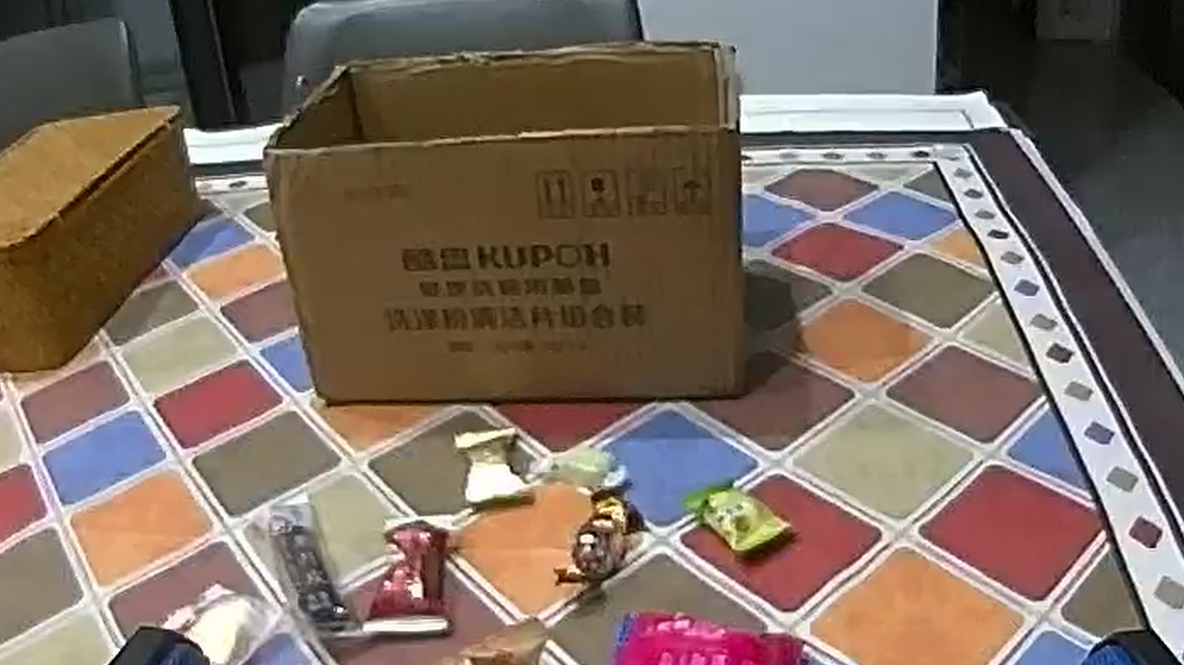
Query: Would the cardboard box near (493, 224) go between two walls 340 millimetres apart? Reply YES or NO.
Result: YES.
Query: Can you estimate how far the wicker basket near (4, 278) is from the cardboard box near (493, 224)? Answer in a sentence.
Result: My estimate is 351 millimetres.
